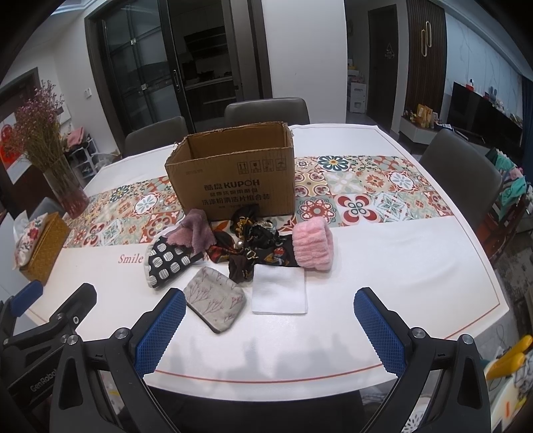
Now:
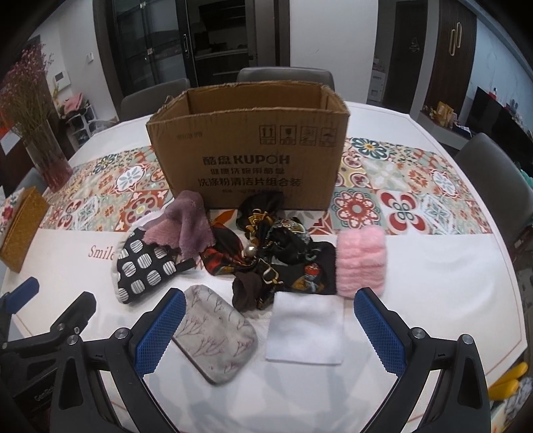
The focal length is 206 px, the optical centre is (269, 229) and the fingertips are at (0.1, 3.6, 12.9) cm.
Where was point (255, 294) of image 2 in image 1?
[242, 266]
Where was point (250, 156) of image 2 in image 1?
[234, 182]
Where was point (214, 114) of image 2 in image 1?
[208, 158]
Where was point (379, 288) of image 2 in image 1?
[324, 257]
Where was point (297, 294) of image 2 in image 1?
[269, 265]
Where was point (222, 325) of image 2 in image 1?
[222, 288]
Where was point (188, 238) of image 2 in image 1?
[197, 239]
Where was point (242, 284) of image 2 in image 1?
[233, 262]
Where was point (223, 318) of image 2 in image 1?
[222, 284]
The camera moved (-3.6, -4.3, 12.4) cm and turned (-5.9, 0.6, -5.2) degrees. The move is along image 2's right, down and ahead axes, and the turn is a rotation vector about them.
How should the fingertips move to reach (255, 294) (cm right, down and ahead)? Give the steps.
Same point in image 1: (242, 266)
Lens distortion: small
Without the rotation = (242, 266) rotated by (5.9, -0.6, 5.2) degrees = (238, 242)
Shift in y = 242 - 294 = -52 px
Pixels from centre = 242 - 229 = 13 px
Depth = (focal length * move down - pixels from centre * move ahead) / shift = (206 * (-4.3) - 13 * 12.4) / (-52) = (-885.8 - 161.2) / (-52) = -1047 / (-52) = 20.1 cm
Right of the camera = (x - centre x) * depth / focal length = (255 - 269) * 20.1 / 206 = -1.4 cm
Down from the camera = (y - centre y) * depth / focal length = (294 - 229) * 20.1 / 206 = 6.3 cm
Offset = (right, down, depth) - fingertips = (-1.4, 6.3, 20.1) - (0.1, 3.6, 12.9) = (-1.5, 2.7, 7.2) cm
Would closing now pinch that exact spot? no
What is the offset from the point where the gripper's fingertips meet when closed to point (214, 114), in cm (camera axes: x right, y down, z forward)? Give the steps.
Same point in image 1: (208, 158)
Lens distortion: too large to triangulate
Estimated depth ~ 18.4 cm
Right of the camera ~ -5.8 cm
Down from the camera ~ -12.0 cm
Offset = (right, down, depth) - fingertips = (-5.8, -12.0, 18.4) - (0.1, 3.6, 12.9) = (-5.9, -15.6, 5.5) cm
Would closing now pinch that exact spot? no
